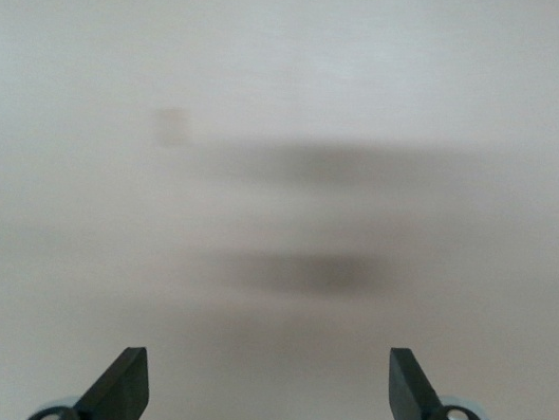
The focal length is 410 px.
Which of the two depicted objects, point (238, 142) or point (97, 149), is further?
point (97, 149)

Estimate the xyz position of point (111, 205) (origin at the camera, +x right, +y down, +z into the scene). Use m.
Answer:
(-0.139, -0.004, 0.345)

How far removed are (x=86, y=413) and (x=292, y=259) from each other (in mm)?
225

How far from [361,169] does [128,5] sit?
0.21 m

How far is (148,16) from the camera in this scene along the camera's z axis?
11.85 inches

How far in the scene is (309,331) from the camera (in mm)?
344

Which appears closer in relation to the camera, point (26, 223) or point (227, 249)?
point (227, 249)

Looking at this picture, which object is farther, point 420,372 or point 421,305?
point 421,305

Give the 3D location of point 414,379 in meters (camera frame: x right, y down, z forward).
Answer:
(0.041, 0.051, 0.123)

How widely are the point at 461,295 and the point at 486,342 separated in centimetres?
4.6

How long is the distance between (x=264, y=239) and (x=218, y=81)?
126 mm

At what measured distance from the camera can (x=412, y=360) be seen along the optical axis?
136 mm

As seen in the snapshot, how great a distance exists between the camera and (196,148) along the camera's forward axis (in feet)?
1.05

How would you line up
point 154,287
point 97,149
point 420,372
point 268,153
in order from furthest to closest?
point 154,287
point 97,149
point 268,153
point 420,372

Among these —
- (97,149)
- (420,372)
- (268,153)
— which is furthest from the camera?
(97,149)

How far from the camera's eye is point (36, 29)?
317 millimetres

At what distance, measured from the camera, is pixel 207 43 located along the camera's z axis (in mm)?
299

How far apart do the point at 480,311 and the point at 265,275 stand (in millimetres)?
172

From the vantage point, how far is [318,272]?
0.33 metres

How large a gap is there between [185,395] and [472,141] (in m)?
0.33

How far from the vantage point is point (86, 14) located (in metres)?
0.31

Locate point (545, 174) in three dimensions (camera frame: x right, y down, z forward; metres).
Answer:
(0.190, -0.026, 0.283)

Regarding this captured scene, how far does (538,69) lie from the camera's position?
0.877 ft
